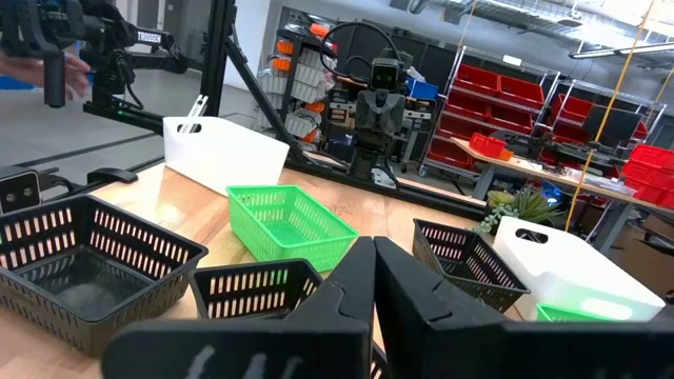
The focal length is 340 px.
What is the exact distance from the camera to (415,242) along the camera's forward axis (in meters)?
0.49

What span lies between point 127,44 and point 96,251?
1.864ft

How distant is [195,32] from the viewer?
4124mm

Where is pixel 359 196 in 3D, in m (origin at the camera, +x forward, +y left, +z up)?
(0.687, -0.044, -0.008)

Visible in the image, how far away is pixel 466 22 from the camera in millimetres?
4006

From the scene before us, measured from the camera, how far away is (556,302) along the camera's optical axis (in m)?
0.39

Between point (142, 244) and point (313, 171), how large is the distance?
0.45m

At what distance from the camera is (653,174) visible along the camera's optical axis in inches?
89.17

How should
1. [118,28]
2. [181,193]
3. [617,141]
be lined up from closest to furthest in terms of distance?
[181,193], [118,28], [617,141]

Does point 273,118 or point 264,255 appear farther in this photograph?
point 273,118

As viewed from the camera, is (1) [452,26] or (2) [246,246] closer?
(2) [246,246]

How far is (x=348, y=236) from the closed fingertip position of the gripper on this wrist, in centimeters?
28.2

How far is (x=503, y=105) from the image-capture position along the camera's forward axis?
370.3cm

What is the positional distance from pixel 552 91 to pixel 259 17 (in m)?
3.32

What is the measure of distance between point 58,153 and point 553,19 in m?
4.73

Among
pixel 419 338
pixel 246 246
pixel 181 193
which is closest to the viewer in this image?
pixel 419 338

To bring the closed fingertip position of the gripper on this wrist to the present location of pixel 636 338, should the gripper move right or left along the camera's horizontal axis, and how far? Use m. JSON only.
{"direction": "right", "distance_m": 0.020}

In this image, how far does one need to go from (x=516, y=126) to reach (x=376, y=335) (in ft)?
13.01

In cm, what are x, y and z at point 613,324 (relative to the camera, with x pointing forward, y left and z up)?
(3.5, -2.9, -1.4)

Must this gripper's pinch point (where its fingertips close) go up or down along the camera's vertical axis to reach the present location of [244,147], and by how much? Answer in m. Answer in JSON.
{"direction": "up", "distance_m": 0.098}

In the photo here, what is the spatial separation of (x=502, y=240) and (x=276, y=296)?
36.0cm

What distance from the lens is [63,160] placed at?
2.06 m

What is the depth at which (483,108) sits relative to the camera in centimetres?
382.5

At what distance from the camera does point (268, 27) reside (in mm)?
3888

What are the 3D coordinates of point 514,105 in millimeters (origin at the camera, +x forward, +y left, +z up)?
(3655, -1893, 926)

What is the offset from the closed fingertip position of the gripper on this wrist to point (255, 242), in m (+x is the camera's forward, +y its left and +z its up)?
(0.274, 0.102, -0.038)

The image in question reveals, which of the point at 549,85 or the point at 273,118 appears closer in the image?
the point at 273,118
